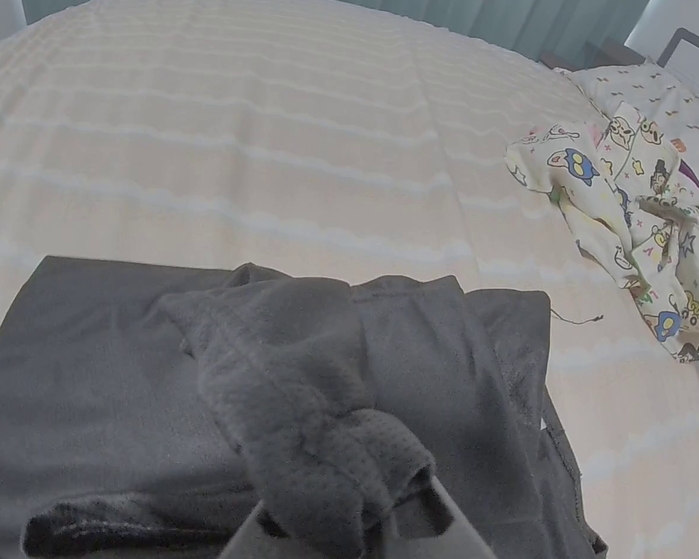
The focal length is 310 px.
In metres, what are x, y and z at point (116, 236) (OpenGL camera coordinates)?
(-0.158, 0.027, -0.177)

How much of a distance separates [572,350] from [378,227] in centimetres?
17.6

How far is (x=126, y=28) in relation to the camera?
399mm

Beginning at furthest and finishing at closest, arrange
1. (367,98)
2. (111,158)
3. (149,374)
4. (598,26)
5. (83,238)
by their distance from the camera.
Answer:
(598,26) → (367,98) → (111,158) → (83,238) → (149,374)

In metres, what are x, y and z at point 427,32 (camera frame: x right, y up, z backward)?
(0.216, 0.683, -0.685)

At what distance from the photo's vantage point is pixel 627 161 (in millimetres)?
275

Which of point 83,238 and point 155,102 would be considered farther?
point 155,102

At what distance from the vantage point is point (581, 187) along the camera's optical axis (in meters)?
0.256

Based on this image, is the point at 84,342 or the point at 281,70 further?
the point at 281,70

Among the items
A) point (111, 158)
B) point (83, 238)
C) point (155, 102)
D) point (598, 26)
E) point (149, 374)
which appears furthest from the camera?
point (598, 26)

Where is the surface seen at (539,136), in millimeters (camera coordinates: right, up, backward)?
(244, 181, -329)

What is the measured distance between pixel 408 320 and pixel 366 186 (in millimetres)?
133

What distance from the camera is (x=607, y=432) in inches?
6.47

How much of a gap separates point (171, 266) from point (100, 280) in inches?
1.86

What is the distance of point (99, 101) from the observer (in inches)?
10.06

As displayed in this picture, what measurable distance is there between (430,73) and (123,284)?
54.4 cm

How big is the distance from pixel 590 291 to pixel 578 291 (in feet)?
0.061

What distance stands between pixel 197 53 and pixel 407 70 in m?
0.333

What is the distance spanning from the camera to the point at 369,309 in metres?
0.169

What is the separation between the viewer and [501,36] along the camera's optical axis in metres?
1.042

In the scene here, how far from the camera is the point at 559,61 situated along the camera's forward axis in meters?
1.005

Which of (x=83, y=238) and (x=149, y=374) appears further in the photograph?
(x=83, y=238)

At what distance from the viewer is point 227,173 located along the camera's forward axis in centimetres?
22.8
